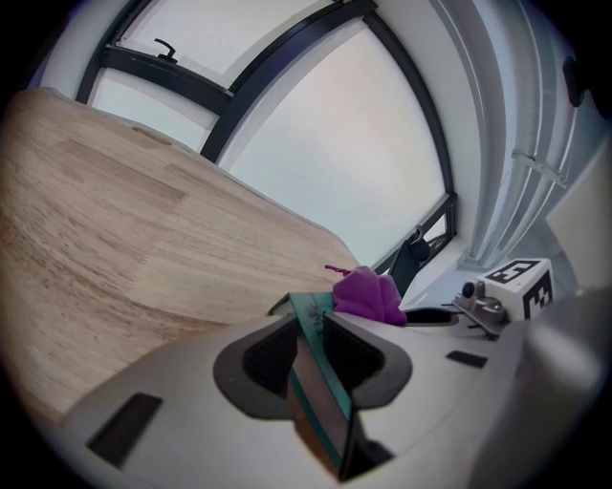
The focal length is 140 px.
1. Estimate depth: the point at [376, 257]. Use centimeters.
I'd estimate 139 cm.
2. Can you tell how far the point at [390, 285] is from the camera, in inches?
About 5 in.
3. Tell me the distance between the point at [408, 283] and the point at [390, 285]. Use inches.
Just about 39 in.
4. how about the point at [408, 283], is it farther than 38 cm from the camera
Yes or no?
Yes.
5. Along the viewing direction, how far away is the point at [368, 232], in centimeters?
I'd say 113 cm.
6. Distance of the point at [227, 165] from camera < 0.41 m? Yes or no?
No.
